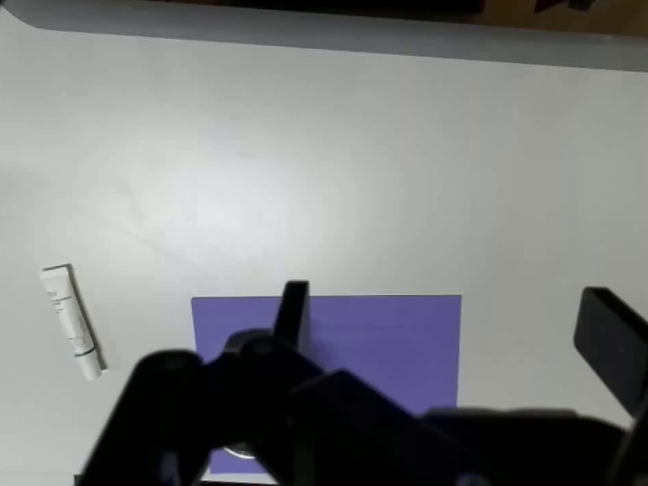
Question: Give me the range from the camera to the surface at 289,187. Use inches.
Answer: 22.0 inches

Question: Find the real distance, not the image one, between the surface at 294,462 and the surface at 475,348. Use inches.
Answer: 22.0 inches

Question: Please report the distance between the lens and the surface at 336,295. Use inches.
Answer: 23.6 inches

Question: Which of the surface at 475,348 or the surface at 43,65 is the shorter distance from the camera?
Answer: the surface at 43,65

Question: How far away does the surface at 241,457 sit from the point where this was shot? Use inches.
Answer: 26.6 inches

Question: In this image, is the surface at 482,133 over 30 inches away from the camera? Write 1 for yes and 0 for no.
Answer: 0

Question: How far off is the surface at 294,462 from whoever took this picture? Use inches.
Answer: 3.9 inches

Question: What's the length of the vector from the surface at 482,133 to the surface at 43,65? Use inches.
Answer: 18.3 inches

